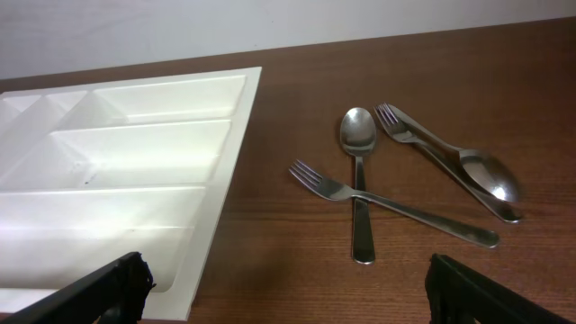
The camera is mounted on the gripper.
Q1. Given the point at (305, 143) and the point at (449, 188), return the one closer to the camera.
A1. the point at (449, 188)

Q2. Please compare the point at (256, 36) and the fork at pixel (387, 202) and say which is nearer to the camera.
A2. the fork at pixel (387, 202)

Q3. What's the depth of the point at (128, 304) in this frame, in cm? Roughly is fine.
A3. 8 cm

Q4. How far does the point at (210, 97) lie from the point of view of this shot, in cm? Roughly is fine.
A4. 43 cm

